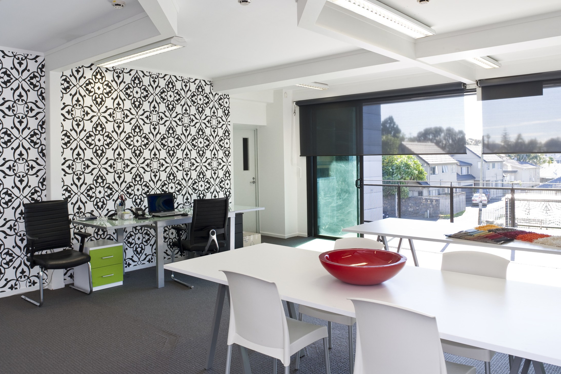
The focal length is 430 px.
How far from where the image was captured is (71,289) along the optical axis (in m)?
4.87

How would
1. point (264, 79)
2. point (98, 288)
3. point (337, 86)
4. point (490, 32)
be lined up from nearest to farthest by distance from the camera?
point (490, 32) → point (98, 288) → point (264, 79) → point (337, 86)

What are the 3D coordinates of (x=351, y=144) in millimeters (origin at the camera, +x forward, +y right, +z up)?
(7058, 1156, 688)

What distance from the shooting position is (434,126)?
6.23 metres

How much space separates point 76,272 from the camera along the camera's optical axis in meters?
4.89

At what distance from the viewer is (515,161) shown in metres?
5.86

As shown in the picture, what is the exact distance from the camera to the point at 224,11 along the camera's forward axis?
11.7 ft

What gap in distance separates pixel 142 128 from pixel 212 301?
8.43 ft

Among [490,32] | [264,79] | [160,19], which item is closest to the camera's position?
[160,19]

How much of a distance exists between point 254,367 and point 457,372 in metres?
1.48

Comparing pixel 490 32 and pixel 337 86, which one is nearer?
pixel 490 32

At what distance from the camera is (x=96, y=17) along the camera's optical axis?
12.3 ft

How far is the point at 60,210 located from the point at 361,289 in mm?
3702

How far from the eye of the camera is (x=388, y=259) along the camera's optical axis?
2.62 metres

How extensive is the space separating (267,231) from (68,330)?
4.64m

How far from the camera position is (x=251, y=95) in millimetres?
7236

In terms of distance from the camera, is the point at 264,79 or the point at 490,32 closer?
the point at 490,32

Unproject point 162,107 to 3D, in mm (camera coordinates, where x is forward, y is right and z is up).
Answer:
(5876, -1614, 1091)

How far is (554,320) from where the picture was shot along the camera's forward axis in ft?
6.03

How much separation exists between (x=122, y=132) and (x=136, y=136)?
206mm

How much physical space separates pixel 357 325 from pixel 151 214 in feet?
13.3

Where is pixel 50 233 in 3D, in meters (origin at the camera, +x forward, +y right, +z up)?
(4.57, -2.47, -0.50)

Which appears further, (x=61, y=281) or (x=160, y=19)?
(x=61, y=281)
